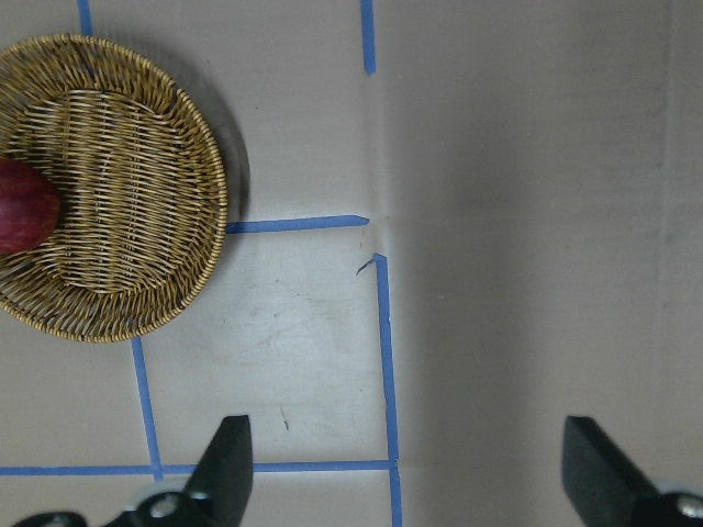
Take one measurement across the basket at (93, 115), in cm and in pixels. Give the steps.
True span ≈ 24.1 cm
Opposite edges: (113, 43), (113, 340)
Span in pixels = 340 − 43 = 297 px
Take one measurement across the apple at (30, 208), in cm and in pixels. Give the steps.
True span ≈ 6.6 cm
Opposite edges: (30, 167), (30, 248)
Span in pixels = 248 − 167 = 81 px
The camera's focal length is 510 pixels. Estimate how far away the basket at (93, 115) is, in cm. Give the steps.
Distance = focal length × true span / span in pixels = 510 × 24.1 / 297 = 41.4 cm
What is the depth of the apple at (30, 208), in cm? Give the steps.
Distance = focal length × true span / span in pixels = 510 × 6.6 / 81 = 41.6 cm
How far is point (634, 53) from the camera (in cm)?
39.6
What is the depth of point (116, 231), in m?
0.454
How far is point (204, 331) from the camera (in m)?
0.474
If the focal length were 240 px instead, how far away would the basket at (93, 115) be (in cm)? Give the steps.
Distance = focal length × true span / span in pixels = 240 × 24.1 / 297 = 19.5 cm
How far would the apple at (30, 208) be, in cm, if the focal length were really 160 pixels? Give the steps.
Distance = focal length × true span / span in pixels = 160 × 6.6 / 81 = 13.0 cm
